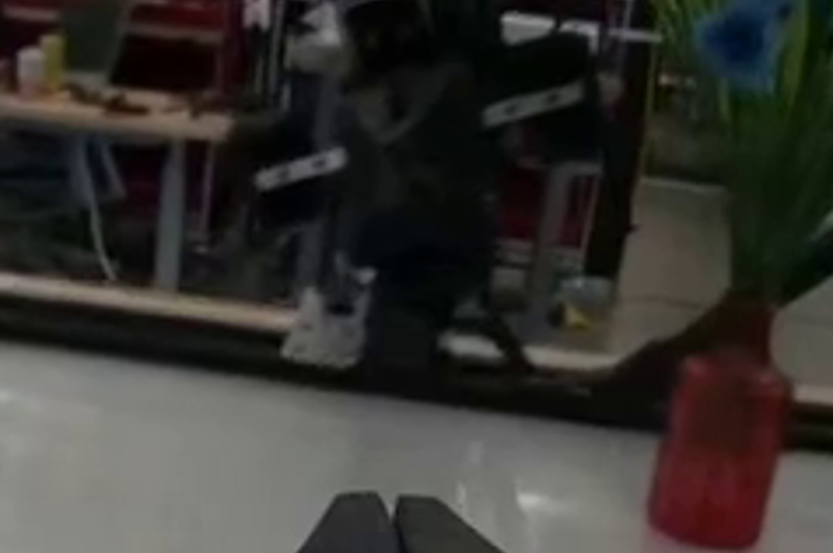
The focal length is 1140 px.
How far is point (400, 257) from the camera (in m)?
0.743
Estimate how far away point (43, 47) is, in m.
3.160
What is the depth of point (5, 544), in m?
0.513
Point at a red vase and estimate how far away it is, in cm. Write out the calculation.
Pixel: (719, 449)
Opposite edges: (697, 543), (756, 301)
Size in pixels = √((756 − 697)² + (543 − 301)²) = 249 px
Actual size ≈ 12.9 cm
Distance = focal length × actual size ÷ size in pixels = 1140 × 12.9 ÷ 249 = 59.1 cm
